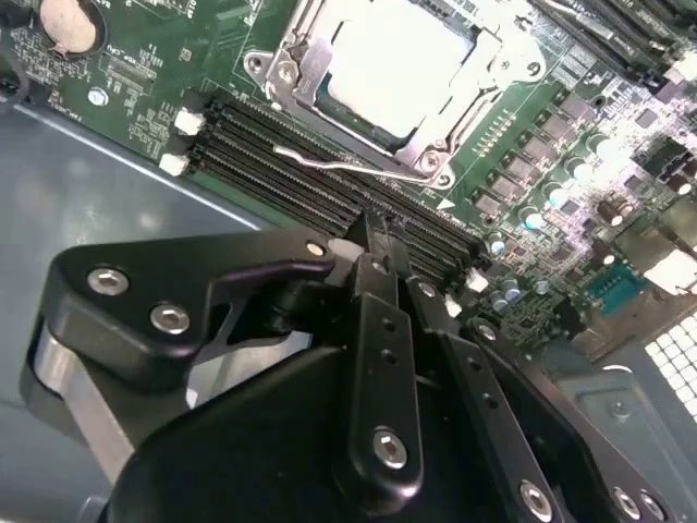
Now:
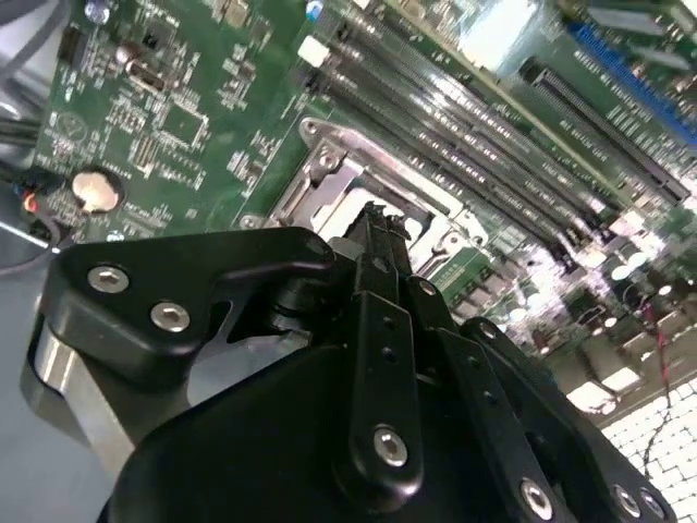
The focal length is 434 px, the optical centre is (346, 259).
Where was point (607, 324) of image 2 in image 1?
[695, 180]
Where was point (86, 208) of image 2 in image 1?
[59, 46]
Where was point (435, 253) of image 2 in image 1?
[481, 91]
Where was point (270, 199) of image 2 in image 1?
[278, 24]
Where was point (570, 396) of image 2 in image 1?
[651, 274]
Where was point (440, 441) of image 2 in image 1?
on the gripper
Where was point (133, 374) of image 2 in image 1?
on the gripper
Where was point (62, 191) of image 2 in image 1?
[31, 31]
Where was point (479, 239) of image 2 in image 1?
[536, 67]
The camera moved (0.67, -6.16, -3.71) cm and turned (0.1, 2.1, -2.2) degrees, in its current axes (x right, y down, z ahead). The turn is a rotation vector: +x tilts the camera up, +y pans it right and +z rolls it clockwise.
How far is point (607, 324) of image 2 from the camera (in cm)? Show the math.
Same point in image 1: (695, 180)
Lens distortion: small
Corrected for the turn = (695, 180) rotated by (-0.1, -2.1, 2.2) degrees = (672, 196)
Parallax in y = 196 - 324 = -128 px
Pixels from centre = 196 - 259 = -63 px
Depth = (focal length * move down - pixels from centre * move ahead) / parallax = (434 * (-6.16) - (-63) * (-3.71)) / (-128) = (-2673.44 - 233.73) / (-128) = -2907.17 / (-128) = 22.7 cm
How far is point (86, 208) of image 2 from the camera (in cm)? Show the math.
Same point in image 1: (59, 46)
Lens distortion: small
Corrected for the turn = (59, 46) rotated by (-0.1, -2.1, 2.2) degrees = (45, 30)
Parallax in y = 30 - 208 = -178 px
Pixels from centre = 30 - 259 = -229 px
Depth = (focal length * move down - pixels from centre * move ahead) / parallax = (434 * (-6.16) - (-229) * (-3.71)) / (-178) = (-2673.44 - 849.59) / (-178) = -3523.03 / (-178) = 19.8 cm
